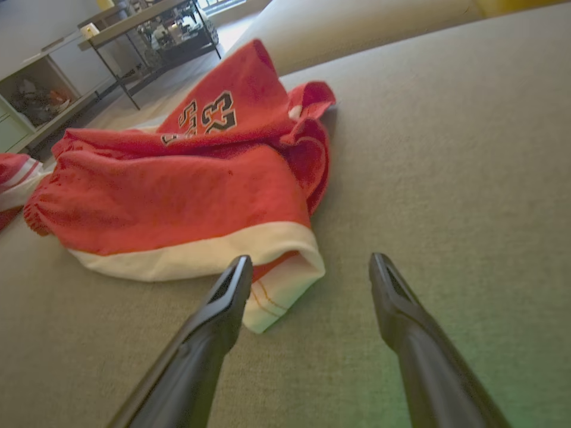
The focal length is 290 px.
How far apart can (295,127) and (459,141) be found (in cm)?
10.2

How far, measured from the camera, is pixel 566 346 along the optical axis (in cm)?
9.3

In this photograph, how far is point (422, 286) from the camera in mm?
126

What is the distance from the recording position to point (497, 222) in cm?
13.2

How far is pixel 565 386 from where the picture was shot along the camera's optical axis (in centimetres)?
8.7

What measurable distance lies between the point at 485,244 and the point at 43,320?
11.40 inches

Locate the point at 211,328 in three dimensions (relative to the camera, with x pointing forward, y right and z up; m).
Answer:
(0.076, -0.019, -0.030)

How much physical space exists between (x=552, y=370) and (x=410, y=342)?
71 millimetres

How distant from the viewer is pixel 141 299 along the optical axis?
18.8 cm

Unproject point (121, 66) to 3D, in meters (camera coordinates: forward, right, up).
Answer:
(2.851, -1.496, 1.345)

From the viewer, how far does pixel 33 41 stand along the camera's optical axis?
2.445 m

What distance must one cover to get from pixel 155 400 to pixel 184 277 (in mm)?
130

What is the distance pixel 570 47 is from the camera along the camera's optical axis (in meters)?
0.211

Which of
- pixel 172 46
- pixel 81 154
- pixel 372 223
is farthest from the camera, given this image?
pixel 172 46

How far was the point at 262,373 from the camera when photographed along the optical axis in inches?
5.14

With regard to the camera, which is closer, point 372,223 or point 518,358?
point 518,358

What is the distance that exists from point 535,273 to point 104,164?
26.4 centimetres

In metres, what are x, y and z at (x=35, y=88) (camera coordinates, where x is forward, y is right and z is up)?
(2.304, -1.850, 0.933)

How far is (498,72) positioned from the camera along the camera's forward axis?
0.215m

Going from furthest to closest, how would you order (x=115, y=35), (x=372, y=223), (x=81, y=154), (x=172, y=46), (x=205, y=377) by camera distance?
(x=172, y=46) → (x=115, y=35) → (x=81, y=154) → (x=372, y=223) → (x=205, y=377)

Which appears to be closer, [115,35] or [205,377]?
[205,377]

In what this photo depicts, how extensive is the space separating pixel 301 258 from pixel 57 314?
194mm

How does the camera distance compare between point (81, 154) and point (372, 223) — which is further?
point (81, 154)
